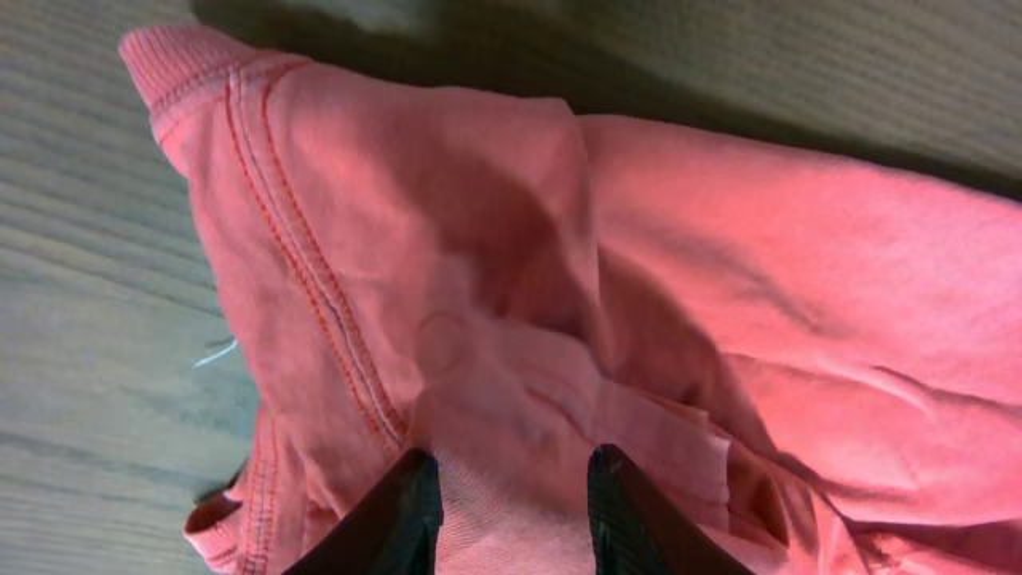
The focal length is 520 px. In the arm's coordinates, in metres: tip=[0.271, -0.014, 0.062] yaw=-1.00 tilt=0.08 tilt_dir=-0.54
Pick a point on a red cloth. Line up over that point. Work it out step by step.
Red cloth: pixel (530, 281)
Where the gripper would land: (505, 418)
Error right in the picture ≈ 0.008 m
Error up in the picture ≈ 0.018 m
Picture right, in the arm's axes = (cos(yaw), sin(yaw)) = (cos(-1.00), sin(-1.00)) = (0.540, -0.841)
Picture up, in the arm's axes = (-sin(yaw), cos(yaw)) = (0.841, 0.540)
Move = error right * picture right + error up * picture up = 0.008 * (0.540, -0.841) + 0.018 * (0.841, 0.540) = (0.019, 0.003) m
New position = tip + move = (0.271, -0.014) + (0.019, 0.003) = (0.290, -0.011) m
Length of the move = sqrt(0.019^2 + 0.003^2) = 0.019 m
Lined up to begin with (within 0.02 m)? 0.019 < 0.02, so yes
